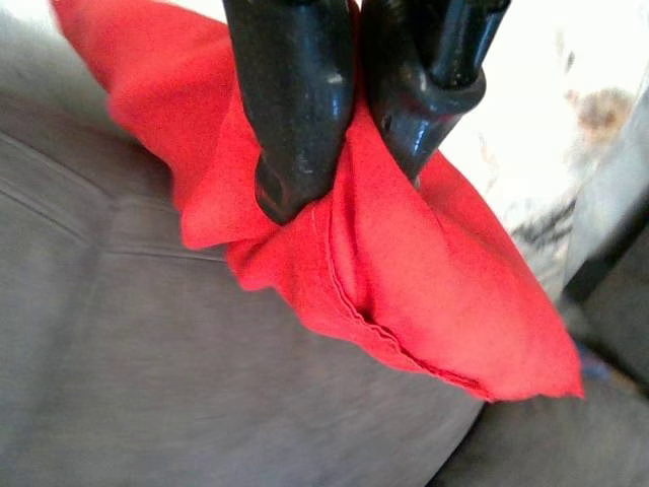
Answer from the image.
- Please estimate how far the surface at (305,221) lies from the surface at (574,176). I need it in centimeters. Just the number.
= 113.4
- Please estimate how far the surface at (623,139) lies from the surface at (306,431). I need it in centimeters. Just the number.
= 108.6
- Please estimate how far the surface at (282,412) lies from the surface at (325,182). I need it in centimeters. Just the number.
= 33.5
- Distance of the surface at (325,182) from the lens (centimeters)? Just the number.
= 6.6
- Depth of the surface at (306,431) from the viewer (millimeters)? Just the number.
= 372
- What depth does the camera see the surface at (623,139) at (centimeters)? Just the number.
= 100.6
